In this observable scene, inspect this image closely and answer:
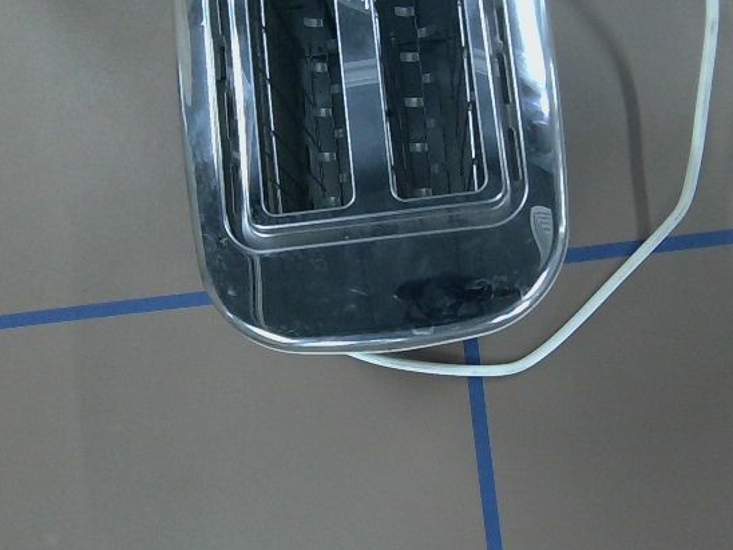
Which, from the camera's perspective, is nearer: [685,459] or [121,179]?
[685,459]

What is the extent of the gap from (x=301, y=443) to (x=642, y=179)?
29.5 cm

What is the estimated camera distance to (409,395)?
423mm

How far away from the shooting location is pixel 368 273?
24.5 centimetres

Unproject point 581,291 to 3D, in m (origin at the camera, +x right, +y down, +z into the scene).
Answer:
(0.145, 0.011, 0.414)

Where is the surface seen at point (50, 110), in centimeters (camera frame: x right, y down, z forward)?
(-24.0, -12.5, 48.2)

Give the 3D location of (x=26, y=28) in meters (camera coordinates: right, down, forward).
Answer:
(-0.264, -0.191, 0.493)

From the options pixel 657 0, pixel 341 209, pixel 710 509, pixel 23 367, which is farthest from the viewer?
pixel 23 367

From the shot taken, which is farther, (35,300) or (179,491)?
(35,300)

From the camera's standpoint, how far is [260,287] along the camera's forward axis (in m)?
0.251

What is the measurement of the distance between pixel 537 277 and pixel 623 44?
0.274 metres

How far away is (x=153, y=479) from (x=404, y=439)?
0.180 metres

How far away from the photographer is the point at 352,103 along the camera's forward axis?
0.835ft

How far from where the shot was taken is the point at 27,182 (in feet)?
1.570

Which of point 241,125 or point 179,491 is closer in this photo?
point 241,125

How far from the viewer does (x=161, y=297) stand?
45.4 centimetres

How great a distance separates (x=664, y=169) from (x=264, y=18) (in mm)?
280

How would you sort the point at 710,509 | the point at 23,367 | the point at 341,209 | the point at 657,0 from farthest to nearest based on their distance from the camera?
1. the point at 23,367
2. the point at 657,0
3. the point at 710,509
4. the point at 341,209

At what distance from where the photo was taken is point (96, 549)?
1.447 feet

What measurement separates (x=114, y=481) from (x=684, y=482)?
1.274 feet

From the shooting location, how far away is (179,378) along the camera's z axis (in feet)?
1.464

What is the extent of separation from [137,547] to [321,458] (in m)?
0.146

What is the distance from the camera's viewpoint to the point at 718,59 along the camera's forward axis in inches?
16.46
